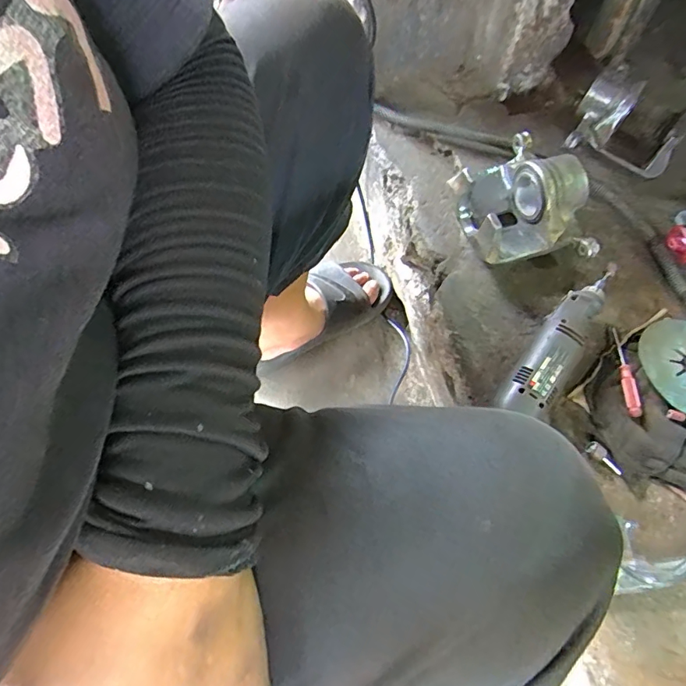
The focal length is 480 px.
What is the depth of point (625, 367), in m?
0.48
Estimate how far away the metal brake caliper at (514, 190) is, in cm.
53.5
